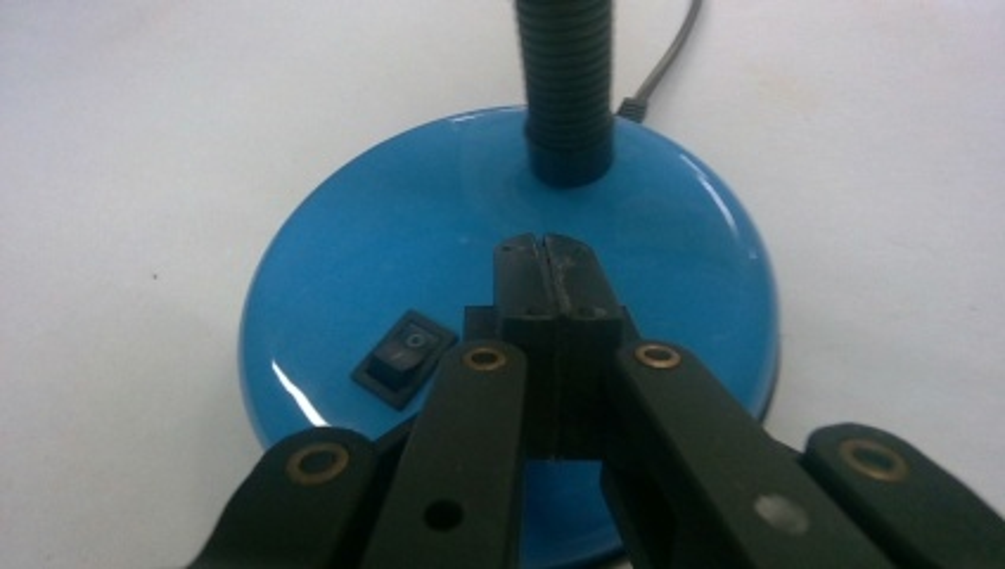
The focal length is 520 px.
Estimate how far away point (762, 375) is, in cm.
10.8
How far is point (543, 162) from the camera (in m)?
0.136
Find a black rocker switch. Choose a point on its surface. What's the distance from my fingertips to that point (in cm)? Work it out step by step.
Where the fingertips would meet: pixel (542, 314), depth: about 11.2 cm
Black rocker switch: pixel (408, 352), depth: about 11.2 cm
Ahead = object depth - fingertip depth = 11.2 - 11.2 = 0.0 cm
Right of the fingertips: about -2.9 cm
Down from the fingertips: about 0.8 cm
Distance = sqrt(ahead^2 + right^2 + down^2) = sqrt(0.0^2 + (-2.9)^2 + 0.8^2) = 3.0 cm
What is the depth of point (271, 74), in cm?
24.4
